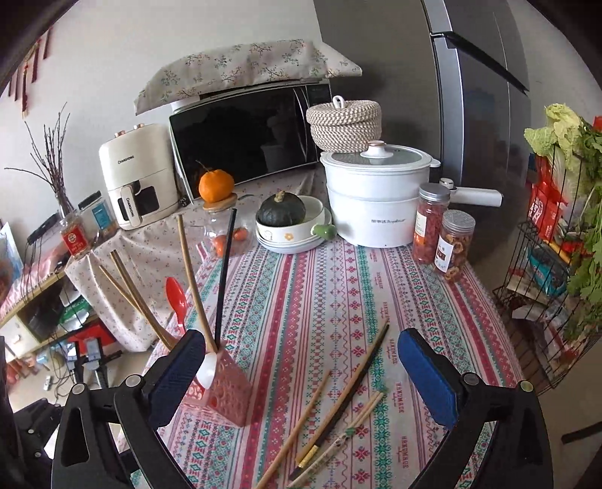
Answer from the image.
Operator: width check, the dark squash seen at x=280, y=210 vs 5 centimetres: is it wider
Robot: Yes.
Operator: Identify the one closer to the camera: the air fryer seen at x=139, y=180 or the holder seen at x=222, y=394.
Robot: The holder.
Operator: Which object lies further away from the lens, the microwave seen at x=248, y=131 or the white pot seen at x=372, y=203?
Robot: The microwave.
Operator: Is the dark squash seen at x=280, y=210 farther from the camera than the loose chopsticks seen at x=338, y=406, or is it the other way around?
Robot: The dark squash.
